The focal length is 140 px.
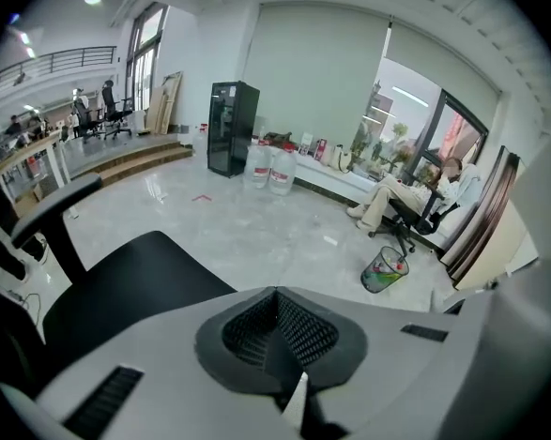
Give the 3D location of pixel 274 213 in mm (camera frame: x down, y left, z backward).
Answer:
(-61, 9, -1312)

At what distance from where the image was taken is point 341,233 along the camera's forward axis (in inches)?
51.72

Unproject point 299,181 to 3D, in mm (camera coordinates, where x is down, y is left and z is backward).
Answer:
(-533, -337, -1912)

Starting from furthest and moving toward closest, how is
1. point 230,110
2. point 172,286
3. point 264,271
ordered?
point 230,110
point 264,271
point 172,286

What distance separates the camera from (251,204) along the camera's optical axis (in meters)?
1.334

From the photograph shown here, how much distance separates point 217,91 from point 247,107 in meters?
0.377

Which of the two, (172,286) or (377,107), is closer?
(172,286)

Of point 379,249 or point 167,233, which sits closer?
point 167,233

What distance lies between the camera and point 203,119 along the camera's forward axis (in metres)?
1.951

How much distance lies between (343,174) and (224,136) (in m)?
1.486

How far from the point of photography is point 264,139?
1840mm

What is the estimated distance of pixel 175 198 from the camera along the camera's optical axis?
45.70 inches

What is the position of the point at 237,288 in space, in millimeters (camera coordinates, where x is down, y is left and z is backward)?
(371, 202, -713)

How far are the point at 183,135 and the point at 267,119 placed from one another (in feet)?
5.418

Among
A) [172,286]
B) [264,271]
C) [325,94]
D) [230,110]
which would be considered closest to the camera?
[172,286]

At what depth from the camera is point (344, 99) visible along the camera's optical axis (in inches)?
52.65

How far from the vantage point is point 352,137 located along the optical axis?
1549 mm

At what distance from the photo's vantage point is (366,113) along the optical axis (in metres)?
1.340

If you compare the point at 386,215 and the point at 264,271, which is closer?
the point at 264,271

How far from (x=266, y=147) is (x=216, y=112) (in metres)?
0.711

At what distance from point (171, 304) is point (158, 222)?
38.22 inches

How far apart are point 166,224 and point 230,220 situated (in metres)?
0.498

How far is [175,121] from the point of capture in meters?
2.147
